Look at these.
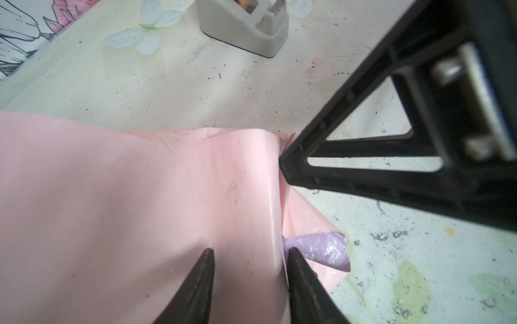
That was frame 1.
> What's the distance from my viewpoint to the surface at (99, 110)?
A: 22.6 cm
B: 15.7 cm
A
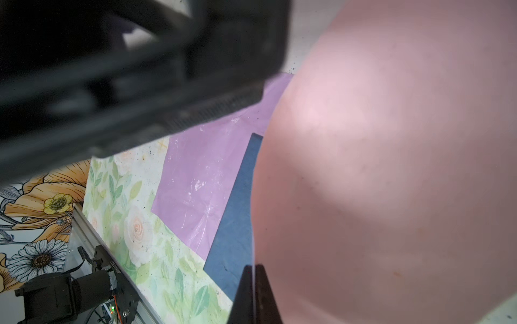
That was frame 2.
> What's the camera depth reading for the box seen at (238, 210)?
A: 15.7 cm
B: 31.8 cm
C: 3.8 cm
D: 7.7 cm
A
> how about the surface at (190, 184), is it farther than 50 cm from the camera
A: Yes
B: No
B
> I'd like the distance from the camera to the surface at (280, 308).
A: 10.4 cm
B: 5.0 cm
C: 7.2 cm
A
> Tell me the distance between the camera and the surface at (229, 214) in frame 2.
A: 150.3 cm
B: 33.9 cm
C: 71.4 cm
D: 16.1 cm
D
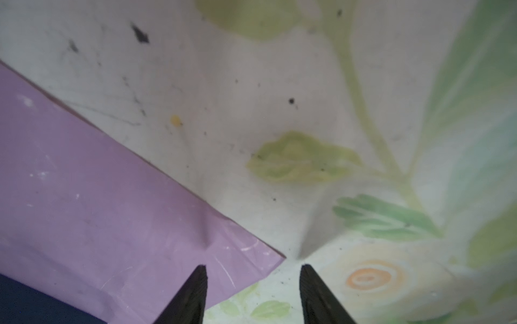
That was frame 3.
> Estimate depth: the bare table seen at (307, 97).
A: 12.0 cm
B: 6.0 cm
B
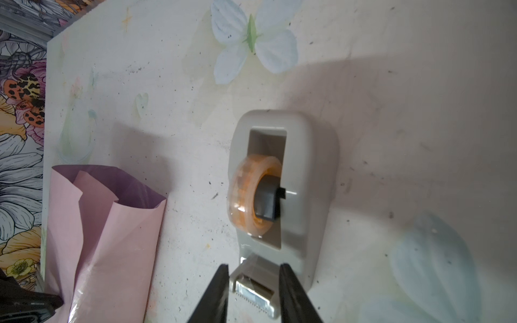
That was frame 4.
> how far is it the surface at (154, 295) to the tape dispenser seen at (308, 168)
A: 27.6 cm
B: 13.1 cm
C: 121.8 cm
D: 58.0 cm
A
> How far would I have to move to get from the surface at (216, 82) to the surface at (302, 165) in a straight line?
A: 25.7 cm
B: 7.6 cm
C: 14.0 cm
C
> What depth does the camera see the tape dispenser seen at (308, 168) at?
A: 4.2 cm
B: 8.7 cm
B
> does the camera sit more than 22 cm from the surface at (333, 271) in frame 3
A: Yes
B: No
B
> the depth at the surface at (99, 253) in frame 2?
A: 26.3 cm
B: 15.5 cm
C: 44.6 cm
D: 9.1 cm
C
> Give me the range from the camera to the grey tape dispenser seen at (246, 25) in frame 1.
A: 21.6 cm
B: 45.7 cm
A
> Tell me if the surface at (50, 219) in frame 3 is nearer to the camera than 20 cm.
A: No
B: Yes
B
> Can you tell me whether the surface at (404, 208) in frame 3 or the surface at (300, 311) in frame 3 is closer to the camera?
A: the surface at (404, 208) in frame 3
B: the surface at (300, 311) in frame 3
A
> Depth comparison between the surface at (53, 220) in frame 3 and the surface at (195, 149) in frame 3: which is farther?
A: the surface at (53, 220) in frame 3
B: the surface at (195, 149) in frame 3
A
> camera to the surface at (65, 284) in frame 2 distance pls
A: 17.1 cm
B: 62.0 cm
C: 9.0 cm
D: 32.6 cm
D
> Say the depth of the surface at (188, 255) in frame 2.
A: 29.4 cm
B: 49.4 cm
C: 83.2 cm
A
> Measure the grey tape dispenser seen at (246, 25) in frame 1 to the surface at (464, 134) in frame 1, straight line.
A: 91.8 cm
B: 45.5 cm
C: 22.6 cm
C
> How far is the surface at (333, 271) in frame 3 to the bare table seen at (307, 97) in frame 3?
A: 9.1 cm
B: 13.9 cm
A
